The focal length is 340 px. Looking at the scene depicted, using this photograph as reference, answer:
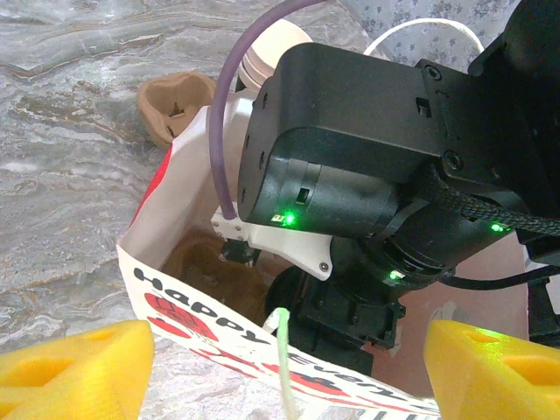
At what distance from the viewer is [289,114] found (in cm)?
10.4

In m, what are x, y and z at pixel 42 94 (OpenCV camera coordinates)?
(-0.300, -0.144, 0.421)

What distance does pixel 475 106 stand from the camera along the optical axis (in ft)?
0.408

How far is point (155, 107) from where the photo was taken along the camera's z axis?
417 millimetres

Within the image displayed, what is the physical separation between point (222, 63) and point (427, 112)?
0.495m

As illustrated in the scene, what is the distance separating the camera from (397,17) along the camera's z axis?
2.424ft

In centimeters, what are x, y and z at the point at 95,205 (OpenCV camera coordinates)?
(-21.5, -0.6, 38.9)

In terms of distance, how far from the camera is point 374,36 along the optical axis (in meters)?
0.761

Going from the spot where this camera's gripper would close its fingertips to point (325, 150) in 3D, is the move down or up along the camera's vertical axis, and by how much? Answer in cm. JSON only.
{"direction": "up", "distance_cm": 5.4}

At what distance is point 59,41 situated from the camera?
0.459 m

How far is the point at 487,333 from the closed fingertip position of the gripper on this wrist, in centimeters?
4.9

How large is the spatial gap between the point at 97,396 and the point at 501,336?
0.088m

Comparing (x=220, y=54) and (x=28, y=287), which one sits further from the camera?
(x=220, y=54)

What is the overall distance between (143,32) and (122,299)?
398 millimetres

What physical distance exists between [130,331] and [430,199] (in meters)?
0.100

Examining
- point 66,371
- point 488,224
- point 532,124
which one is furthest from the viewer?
point 488,224

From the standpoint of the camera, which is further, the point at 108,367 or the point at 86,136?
the point at 86,136

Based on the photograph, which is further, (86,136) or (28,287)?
(86,136)

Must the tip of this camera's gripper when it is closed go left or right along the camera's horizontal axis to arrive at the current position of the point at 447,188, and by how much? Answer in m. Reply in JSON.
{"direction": "right", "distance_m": 0.051}

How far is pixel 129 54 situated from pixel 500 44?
1.649ft

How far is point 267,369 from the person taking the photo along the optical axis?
235 mm

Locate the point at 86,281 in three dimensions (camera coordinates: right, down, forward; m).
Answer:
(-0.206, 0.074, 0.354)

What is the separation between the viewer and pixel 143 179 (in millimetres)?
422

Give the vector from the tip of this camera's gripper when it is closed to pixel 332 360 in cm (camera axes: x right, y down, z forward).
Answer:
(2.7, 5.5, 11.2)

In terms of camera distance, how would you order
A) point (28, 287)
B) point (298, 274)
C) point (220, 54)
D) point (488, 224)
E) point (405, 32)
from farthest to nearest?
point (405, 32), point (220, 54), point (28, 287), point (298, 274), point (488, 224)

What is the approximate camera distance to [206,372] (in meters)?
0.357

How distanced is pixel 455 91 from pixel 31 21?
564mm
